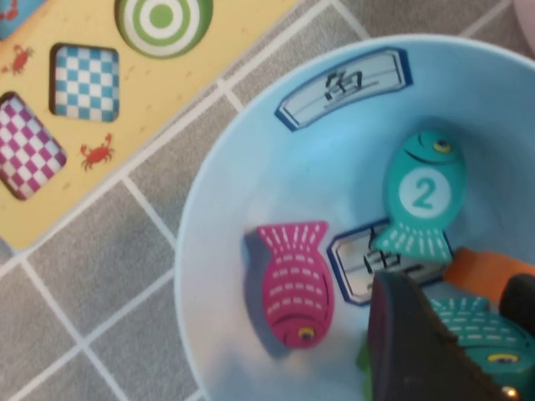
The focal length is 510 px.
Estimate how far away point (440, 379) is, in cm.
6.8
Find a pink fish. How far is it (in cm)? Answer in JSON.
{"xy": [298, 300], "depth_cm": 16.1}
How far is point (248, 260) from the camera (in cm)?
17.1
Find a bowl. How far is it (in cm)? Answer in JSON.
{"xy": [305, 156], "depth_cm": 17.4}
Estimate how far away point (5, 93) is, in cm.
18.9
